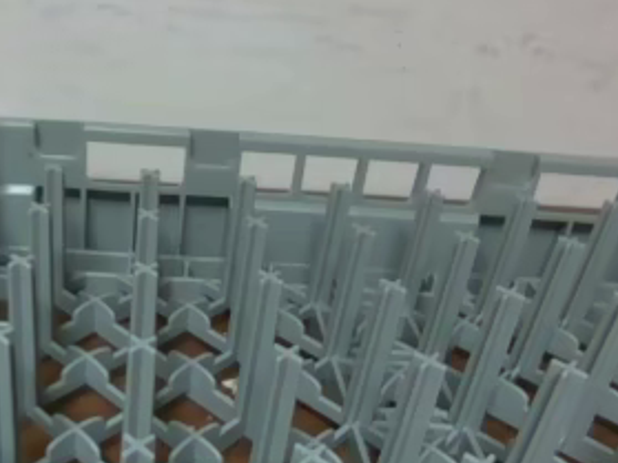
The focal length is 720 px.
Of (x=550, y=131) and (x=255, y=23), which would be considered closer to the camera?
(x=255, y=23)

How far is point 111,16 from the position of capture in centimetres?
55.1

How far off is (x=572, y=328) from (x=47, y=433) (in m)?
0.32

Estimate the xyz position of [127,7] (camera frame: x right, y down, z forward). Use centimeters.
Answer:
(-14.1, -17.3, 55.1)

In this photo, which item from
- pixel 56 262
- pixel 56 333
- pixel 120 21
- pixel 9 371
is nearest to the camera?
pixel 9 371

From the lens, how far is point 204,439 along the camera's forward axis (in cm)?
31.7

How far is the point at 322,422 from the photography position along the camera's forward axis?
14.29 inches

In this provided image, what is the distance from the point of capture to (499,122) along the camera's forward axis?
2.110ft

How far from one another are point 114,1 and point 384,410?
0.37 meters

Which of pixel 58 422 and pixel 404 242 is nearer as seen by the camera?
pixel 58 422

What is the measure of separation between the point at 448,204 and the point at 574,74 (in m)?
0.21

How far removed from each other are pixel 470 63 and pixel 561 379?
1.259ft

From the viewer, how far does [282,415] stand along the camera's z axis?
0.912 feet

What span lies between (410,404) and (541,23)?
421 mm

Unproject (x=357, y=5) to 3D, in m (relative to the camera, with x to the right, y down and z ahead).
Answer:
(0.033, -0.172, 0.583)

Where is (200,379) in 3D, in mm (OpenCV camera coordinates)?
(-55, 75, 358)

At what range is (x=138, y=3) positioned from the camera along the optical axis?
551 mm

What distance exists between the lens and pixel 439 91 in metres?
0.62

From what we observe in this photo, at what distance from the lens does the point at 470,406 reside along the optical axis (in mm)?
362

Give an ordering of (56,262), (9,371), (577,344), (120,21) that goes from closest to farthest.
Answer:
(9,371), (56,262), (577,344), (120,21)

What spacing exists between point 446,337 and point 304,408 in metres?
0.10

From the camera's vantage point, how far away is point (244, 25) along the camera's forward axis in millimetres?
573

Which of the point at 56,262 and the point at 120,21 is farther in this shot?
the point at 120,21
